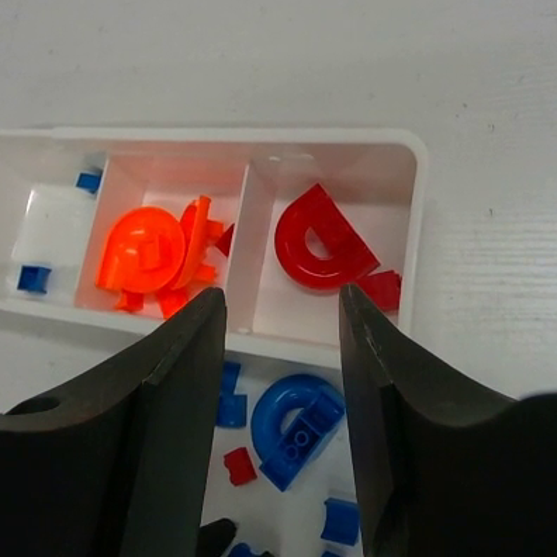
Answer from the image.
Operator: How far forward must the end effector still travel before its fingertips draw level with the small blue brick at (234, 405)? Answer in a sentence.
Robot: Measured along the approach axis, the fingertips are short of the small blue brick at (234, 405) by 29 millimeters.
Operator: How far does the white oblong plastic tray at (9, 208) sit from the gripper fingertips? Reply in plain English.
Robot: Straight-line range from the fingertips to the white oblong plastic tray at (9, 208): 283 millimeters.
Operator: Lateral shift needed to align the end effector with the small blue brick at (234, 405)? Answer in a sentence.
Robot: Measured sideways from the fingers, the position of the small blue brick at (234, 405) is 28 millimeters left.
